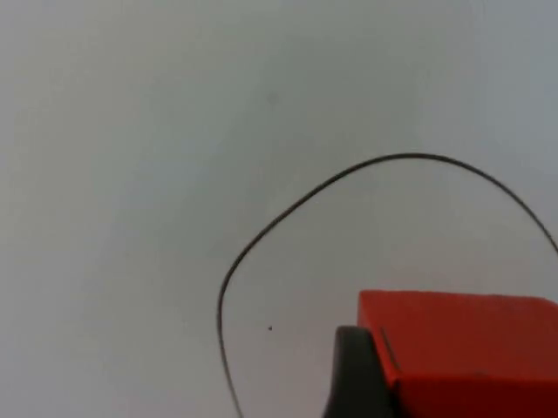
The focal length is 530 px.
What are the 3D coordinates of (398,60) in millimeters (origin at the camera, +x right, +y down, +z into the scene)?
(37, -51, 165)

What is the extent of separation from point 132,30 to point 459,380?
138 mm

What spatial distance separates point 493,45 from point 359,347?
11.2cm

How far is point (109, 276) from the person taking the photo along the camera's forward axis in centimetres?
16.3

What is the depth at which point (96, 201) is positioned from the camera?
16.4 centimetres

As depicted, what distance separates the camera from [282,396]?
0.161 meters

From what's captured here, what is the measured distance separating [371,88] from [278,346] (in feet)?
0.276

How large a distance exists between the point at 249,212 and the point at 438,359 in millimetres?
81

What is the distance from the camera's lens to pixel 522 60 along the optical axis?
0.165 meters

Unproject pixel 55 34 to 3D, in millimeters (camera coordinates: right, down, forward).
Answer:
(-69, -59, 167)

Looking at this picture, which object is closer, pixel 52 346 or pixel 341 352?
pixel 341 352

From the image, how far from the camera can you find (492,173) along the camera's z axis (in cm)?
16.3

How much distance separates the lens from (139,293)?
0.163 meters

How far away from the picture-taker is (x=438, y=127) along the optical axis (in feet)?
0.537

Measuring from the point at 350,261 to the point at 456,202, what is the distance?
0.037 m

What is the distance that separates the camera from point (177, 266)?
16.3 cm

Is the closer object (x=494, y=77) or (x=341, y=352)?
(x=341, y=352)

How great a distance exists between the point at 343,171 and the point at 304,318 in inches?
1.84

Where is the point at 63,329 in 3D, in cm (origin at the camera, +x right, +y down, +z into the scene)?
(-6.5, 3.2, 16.3)

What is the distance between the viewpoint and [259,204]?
163 mm
